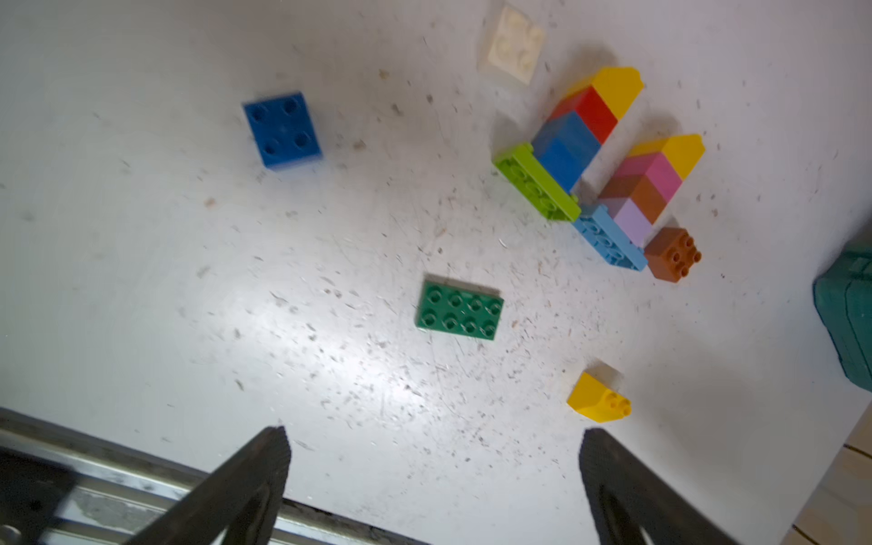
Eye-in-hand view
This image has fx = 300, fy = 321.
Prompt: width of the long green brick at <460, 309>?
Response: Approx. 0.033m.

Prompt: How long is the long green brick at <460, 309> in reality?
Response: Approx. 0.063m.

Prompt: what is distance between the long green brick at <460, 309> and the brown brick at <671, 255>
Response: Approx. 0.179m.

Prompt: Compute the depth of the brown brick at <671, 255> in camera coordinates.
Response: Approx. 0.245m.

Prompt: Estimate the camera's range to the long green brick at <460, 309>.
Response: Approx. 0.222m.

